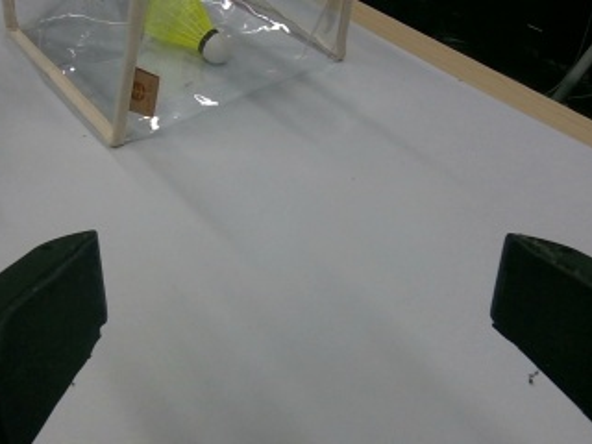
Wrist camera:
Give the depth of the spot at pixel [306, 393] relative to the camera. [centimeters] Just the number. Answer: 19.8
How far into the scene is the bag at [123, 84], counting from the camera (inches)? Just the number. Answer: 10.4
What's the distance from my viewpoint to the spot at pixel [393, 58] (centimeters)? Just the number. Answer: 42.1
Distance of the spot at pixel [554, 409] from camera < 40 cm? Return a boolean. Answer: True
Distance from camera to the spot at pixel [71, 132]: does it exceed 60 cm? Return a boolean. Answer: False
